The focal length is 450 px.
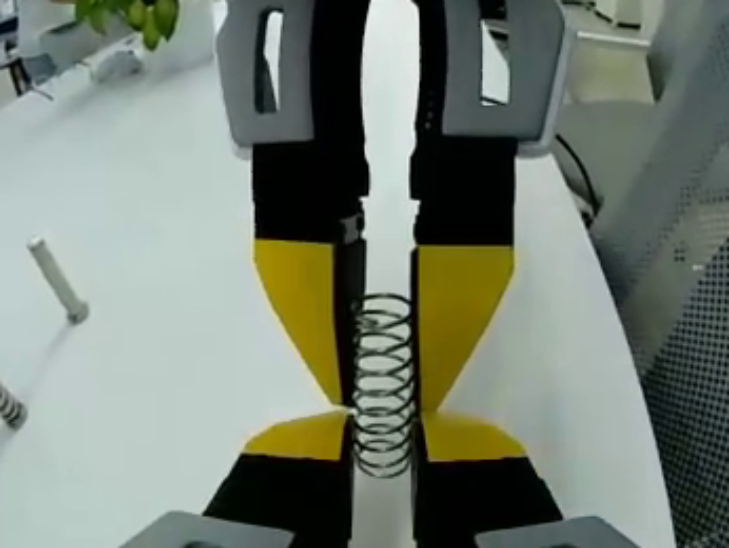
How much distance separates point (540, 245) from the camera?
24.1 centimetres

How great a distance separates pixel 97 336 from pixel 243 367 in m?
0.100

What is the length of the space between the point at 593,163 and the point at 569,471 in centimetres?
85.3

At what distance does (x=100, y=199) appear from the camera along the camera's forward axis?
13.80 inches

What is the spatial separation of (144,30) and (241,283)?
574mm

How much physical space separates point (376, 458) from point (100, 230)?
0.985 feet

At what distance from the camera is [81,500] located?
0.493 ft

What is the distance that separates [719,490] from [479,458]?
0.481ft

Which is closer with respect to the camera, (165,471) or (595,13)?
(165,471)

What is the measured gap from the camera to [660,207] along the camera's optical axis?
0.663 ft

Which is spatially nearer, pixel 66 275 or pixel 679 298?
pixel 679 298

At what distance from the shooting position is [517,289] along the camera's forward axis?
0.219 metres

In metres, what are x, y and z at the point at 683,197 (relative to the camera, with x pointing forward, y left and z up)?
(0.188, -0.167, 0.035)

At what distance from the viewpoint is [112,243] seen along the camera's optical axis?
0.295 meters

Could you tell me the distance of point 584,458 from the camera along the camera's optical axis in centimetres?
14.7

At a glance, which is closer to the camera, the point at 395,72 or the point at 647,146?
the point at 647,146

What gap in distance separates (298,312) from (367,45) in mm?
634

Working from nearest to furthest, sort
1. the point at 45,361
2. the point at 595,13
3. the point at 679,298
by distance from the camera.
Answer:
the point at 679,298, the point at 45,361, the point at 595,13

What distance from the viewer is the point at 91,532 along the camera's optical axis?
0.458 ft

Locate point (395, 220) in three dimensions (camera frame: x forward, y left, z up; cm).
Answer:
(27.5, -1.9, 3.3)

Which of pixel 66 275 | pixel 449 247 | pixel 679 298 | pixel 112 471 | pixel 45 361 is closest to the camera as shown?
pixel 449 247

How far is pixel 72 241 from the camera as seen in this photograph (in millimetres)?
304

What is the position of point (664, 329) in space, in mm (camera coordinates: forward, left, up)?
(195, -156, -35)
